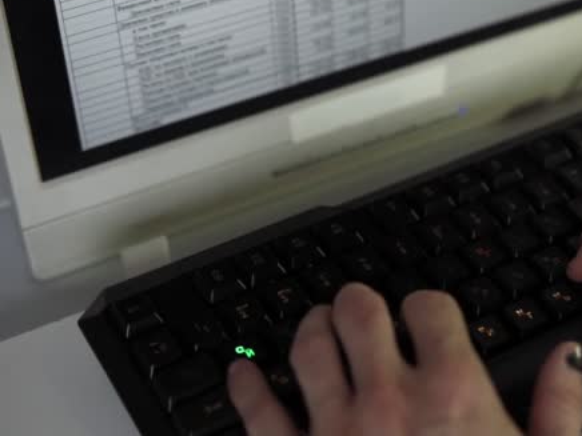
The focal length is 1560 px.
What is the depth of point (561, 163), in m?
0.79
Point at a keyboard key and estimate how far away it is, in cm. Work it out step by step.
Location: (187, 380)
Edges: (158, 395), (218, 364)
Size in the image = sqrt((218 - 158)^2 + (395 - 364)^2) = 68 px
Real size ≈ 2.9 cm
Depth = focal length * real size / size in the image = 1560 * 2.9 / 68 = 66.5 cm
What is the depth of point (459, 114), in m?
0.86
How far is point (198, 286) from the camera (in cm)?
71.4
